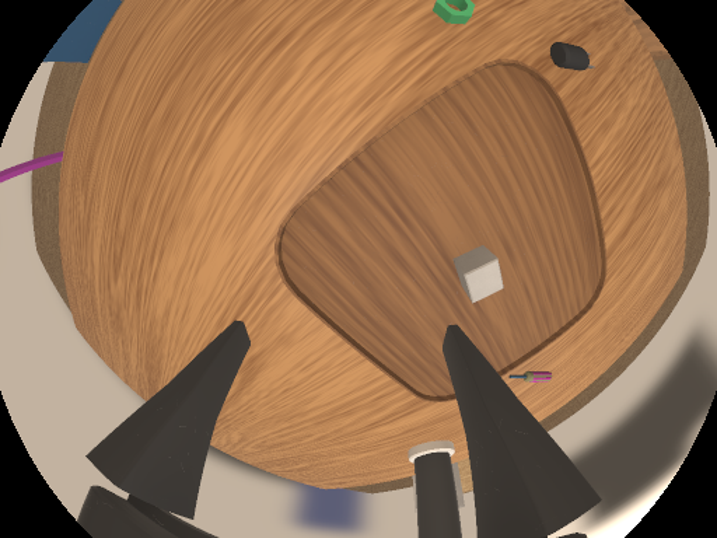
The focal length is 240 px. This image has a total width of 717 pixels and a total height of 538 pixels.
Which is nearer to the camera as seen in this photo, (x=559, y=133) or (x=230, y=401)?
(x=559, y=133)

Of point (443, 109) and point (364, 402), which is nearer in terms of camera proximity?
point (443, 109)

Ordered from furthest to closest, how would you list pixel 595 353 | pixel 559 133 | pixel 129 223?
pixel 595 353 > pixel 129 223 > pixel 559 133

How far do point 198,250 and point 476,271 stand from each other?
0.230m

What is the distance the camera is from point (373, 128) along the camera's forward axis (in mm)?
135

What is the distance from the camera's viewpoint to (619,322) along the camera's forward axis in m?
0.204

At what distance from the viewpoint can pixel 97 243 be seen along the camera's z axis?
182 millimetres

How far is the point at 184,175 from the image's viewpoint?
0.492 ft

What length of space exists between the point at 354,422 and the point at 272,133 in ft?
1.174

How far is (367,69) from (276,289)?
0.185 m

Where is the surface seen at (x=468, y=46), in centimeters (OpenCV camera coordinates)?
(7.8, -15.7, 10.0)

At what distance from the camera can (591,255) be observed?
15.9 centimetres

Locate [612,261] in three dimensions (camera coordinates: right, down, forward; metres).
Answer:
(0.303, -0.009, 0.162)

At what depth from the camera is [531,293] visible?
0.182 meters

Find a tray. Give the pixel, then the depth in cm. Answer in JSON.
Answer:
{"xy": [441, 209], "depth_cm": 15.5}

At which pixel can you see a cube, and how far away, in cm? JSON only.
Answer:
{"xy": [479, 273], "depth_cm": 14.5}

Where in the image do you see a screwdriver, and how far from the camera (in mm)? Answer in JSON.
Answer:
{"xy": [534, 376], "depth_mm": 227}

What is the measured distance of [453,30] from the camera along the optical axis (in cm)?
9.4

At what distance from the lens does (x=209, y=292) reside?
200 millimetres

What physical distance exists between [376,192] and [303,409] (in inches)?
11.64
